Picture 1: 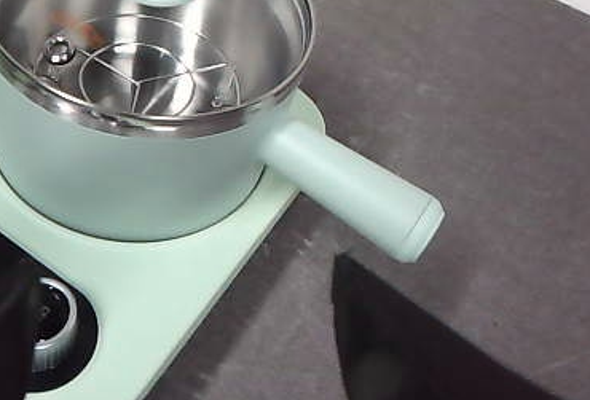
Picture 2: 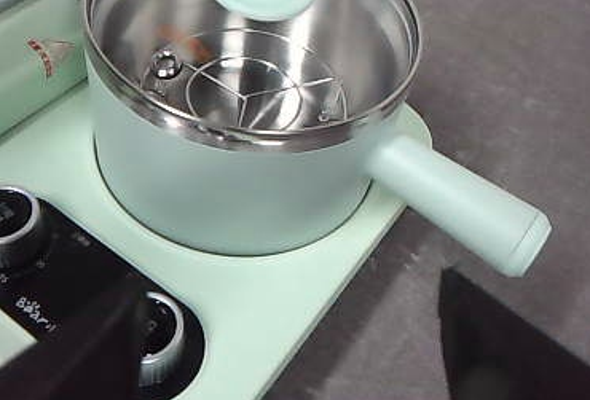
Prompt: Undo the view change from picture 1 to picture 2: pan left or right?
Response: right

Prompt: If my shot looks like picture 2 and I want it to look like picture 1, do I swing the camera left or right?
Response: right

